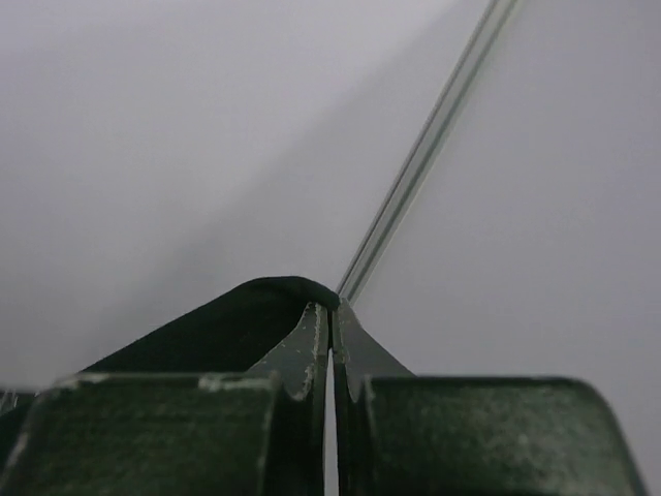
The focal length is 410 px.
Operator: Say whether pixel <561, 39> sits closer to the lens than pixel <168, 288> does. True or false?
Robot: True
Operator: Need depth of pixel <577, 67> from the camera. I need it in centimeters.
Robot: 47.4 centimetres
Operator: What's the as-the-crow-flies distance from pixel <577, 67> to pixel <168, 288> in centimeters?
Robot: 64.0 centimetres
